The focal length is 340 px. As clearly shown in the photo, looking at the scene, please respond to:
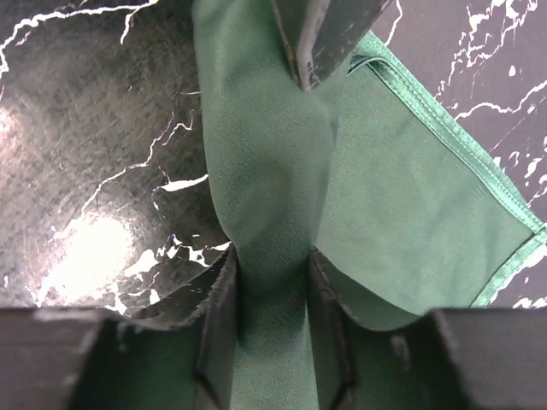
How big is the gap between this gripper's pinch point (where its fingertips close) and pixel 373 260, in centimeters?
6.2

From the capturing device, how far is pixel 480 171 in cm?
18.7

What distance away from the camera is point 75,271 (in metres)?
0.133

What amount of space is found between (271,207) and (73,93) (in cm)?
8.1

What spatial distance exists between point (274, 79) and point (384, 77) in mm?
66

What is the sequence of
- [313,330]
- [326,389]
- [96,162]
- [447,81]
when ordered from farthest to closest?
[447,81] > [96,162] > [313,330] > [326,389]

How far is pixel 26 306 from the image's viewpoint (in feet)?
0.427

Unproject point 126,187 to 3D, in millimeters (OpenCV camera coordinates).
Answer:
(-59, -8, 131)

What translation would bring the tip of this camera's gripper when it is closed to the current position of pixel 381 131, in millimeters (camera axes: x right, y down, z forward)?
(52, -56, 12)

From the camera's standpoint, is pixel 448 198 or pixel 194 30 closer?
pixel 194 30

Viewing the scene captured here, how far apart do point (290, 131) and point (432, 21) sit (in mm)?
98

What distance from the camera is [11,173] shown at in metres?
0.118

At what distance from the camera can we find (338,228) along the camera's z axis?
0.546ft

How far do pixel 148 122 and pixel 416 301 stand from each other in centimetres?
17.2

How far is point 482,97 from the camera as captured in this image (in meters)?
0.175

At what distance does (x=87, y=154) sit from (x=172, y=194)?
0.034 m

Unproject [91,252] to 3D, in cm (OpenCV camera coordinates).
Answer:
(-7.4, 1.8, 13.3)

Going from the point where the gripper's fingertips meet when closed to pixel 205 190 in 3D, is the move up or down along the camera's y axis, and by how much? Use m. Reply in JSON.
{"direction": "up", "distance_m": 0.027}

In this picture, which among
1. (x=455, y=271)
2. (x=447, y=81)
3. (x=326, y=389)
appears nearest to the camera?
(x=326, y=389)

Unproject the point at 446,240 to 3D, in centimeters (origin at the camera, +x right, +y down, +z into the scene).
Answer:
(9.7, 1.8, 19.1)

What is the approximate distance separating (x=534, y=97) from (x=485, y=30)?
0.175 feet

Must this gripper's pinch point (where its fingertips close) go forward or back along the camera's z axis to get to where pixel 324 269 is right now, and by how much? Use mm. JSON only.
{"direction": "back", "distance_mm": 39}

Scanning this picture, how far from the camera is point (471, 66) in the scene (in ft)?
0.551

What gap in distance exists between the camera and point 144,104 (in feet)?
0.414

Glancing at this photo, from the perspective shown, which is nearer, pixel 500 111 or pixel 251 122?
pixel 251 122

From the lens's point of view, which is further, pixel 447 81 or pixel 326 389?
pixel 447 81

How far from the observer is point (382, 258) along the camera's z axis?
18.0 centimetres
